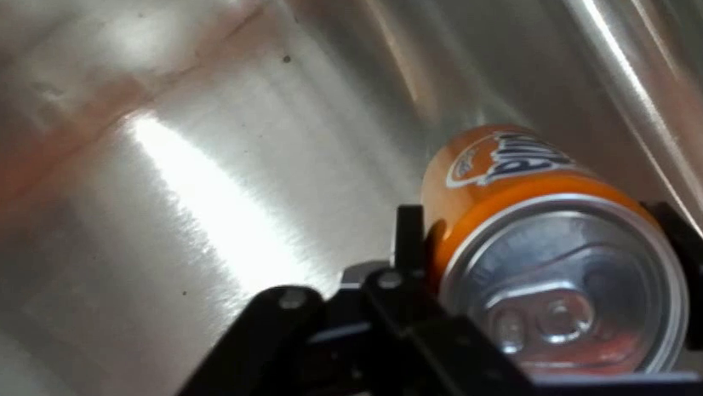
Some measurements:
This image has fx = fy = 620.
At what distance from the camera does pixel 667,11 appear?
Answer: about 21 centimetres
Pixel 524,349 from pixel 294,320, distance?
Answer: about 5 centimetres
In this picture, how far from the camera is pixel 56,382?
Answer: about 28 centimetres
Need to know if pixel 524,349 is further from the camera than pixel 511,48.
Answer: no
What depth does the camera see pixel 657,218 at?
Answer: about 15 centimetres
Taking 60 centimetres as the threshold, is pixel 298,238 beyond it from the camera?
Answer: no
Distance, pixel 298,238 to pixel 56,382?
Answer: about 12 centimetres
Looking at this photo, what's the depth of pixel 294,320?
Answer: about 11 centimetres
